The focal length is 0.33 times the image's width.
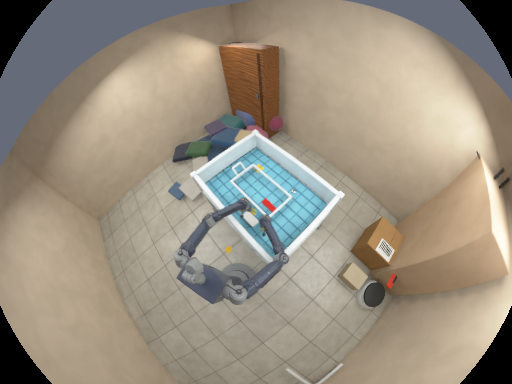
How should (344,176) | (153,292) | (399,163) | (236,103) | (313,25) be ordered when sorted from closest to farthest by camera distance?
1. (313,25)
2. (399,163)
3. (153,292)
4. (344,176)
5. (236,103)

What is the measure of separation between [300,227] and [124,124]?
10.500 ft

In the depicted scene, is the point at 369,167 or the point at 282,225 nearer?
the point at 282,225

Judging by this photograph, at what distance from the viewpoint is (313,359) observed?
4.546ft

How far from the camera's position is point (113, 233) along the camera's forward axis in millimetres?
2542

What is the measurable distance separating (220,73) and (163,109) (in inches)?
53.63

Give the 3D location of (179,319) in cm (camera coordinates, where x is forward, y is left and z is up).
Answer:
(179.6, 112.0, -186.7)

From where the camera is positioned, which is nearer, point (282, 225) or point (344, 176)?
point (282, 225)

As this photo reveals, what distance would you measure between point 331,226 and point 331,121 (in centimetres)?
163.7

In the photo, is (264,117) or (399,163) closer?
(399,163)

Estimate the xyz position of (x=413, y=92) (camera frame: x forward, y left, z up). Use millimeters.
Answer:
(1017, -1706, 1078)

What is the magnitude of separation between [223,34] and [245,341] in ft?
16.530

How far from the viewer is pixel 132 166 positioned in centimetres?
278.7

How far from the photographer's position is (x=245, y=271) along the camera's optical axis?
6.924 feet

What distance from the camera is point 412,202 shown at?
180.8cm

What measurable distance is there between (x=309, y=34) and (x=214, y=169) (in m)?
2.248

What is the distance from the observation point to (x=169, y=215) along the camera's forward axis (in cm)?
267.1

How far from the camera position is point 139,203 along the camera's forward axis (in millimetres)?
2849

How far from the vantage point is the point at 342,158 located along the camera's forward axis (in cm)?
262.5

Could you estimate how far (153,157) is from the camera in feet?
10.043

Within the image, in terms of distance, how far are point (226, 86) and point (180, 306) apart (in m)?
4.120

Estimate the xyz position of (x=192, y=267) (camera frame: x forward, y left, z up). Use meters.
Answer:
(0.762, 0.324, -0.386)

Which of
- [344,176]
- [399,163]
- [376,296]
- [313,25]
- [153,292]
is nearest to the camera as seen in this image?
[313,25]
